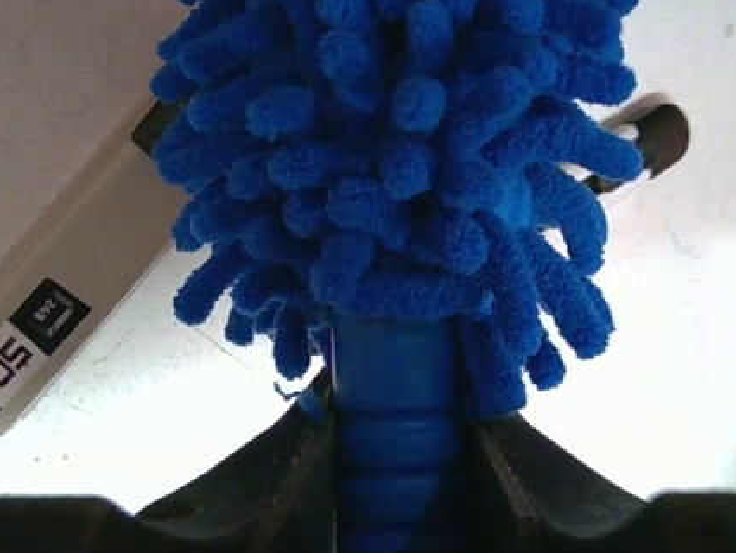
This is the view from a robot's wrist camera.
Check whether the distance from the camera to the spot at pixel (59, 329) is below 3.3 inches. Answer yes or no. No
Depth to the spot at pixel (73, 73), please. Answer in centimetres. 20.7 centimetres
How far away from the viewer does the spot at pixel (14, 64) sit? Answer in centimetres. 20.1 centimetres
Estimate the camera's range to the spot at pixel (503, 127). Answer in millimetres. 107 millimetres
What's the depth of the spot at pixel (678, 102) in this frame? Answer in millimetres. 308 millimetres
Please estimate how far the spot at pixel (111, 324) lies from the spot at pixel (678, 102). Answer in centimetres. 26.0 centimetres
